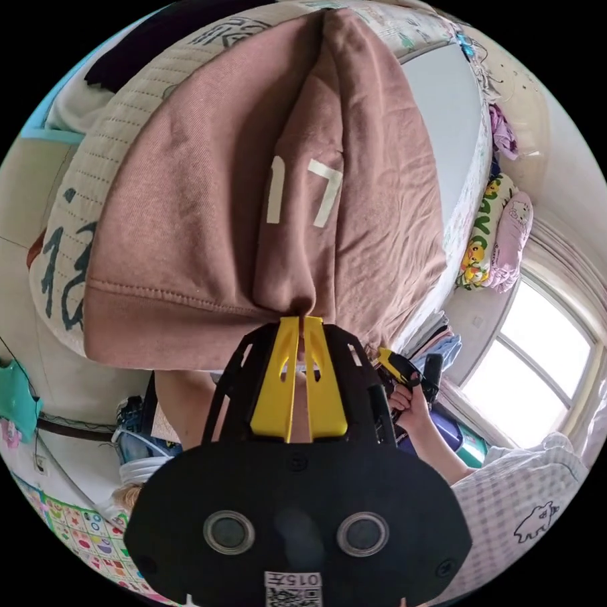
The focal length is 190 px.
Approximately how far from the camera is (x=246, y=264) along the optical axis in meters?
0.11

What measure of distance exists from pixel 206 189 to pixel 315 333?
0.10 m

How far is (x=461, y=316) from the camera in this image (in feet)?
3.77

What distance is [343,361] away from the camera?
87 mm

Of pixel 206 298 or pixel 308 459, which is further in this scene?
pixel 206 298

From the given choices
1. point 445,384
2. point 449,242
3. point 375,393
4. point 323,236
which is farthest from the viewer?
point 445,384

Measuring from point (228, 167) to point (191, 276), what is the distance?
0.06 meters

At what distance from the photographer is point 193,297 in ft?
0.31

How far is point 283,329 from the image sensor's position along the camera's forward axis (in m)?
0.11

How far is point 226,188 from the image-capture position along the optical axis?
0.08 meters

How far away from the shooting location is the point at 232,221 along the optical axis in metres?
0.09

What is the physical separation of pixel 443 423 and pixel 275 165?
1360 millimetres

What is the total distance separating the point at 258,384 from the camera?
7.4cm

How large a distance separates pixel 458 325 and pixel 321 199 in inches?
62.73

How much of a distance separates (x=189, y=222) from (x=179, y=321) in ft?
0.18

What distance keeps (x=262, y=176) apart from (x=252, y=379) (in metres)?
0.10

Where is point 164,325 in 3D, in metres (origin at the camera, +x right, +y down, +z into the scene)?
(-0.078, 0.012, 0.088)

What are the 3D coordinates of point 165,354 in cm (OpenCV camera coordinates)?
(-8.6, 3.0, 9.5)

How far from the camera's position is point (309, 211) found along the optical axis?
11.0 centimetres

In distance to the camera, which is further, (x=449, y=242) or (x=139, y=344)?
(x=449, y=242)

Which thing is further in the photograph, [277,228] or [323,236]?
[323,236]

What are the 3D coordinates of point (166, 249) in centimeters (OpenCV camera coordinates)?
(-6.5, -2.6, 7.4)

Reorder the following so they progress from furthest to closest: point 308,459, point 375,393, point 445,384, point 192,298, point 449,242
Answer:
point 445,384
point 449,242
point 192,298
point 375,393
point 308,459
